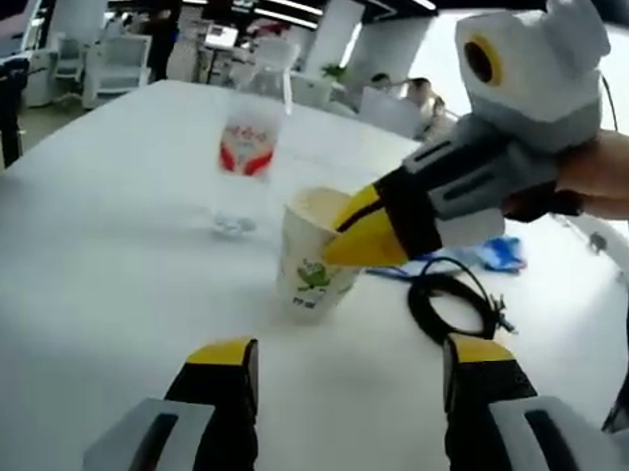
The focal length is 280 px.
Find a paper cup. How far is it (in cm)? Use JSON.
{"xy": [312, 285], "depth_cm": 18.0}
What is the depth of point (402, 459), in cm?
12.3
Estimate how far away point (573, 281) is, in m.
0.50
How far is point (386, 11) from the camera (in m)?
4.47
